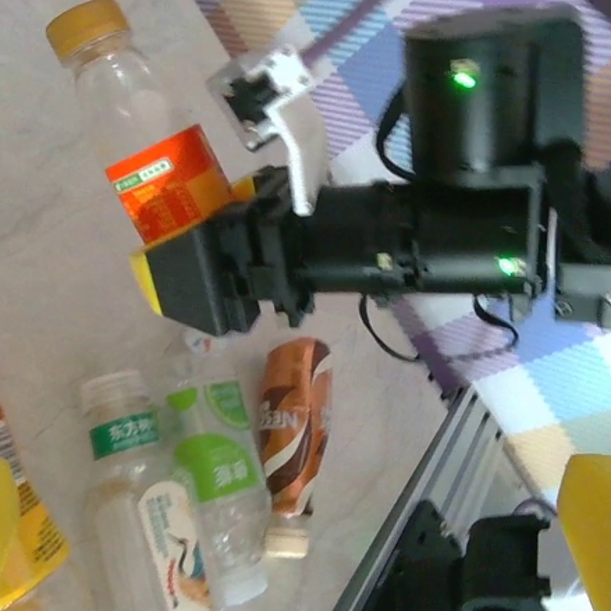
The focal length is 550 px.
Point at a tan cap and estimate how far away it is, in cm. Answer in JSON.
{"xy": [98, 18], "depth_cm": 26.9}
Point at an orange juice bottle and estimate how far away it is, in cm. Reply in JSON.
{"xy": [156, 157], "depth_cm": 27.1}
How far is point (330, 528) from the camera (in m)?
0.463
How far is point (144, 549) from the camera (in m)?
0.294
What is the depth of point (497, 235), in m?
0.236
